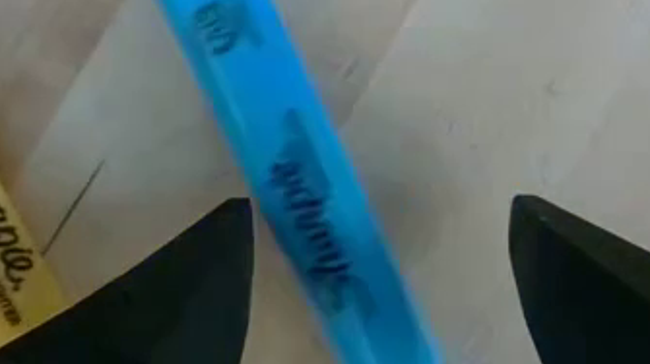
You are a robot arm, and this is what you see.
(1) Relative to the gripper's current aim, how far over and up or down is the blue marker at (281, 191)? I need it in metres.
Solution: 0.019 m left, 0.010 m up
